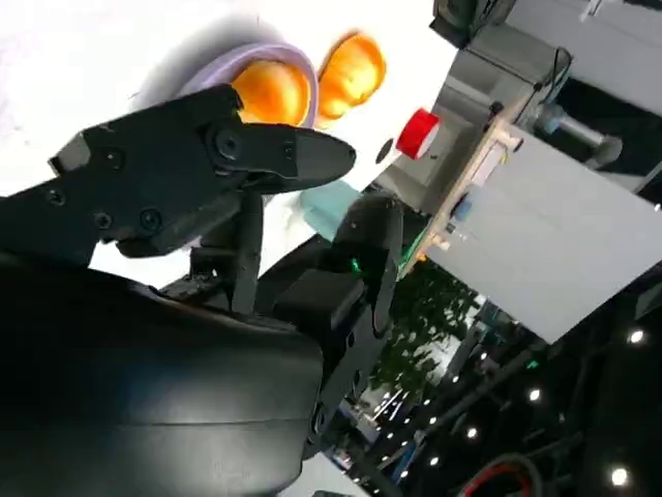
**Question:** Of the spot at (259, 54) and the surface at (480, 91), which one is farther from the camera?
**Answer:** surface at (480, 91)

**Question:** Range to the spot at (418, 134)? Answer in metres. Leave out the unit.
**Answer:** 0.79

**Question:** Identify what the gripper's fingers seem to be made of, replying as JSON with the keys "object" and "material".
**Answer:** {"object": "gripper fingers", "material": "plastic"}

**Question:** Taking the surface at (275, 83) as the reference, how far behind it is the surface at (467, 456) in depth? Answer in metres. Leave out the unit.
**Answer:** 4.61

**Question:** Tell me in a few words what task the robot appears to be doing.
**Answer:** Sorting or moving items on a table

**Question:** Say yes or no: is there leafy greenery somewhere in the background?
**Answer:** Yes, there is.

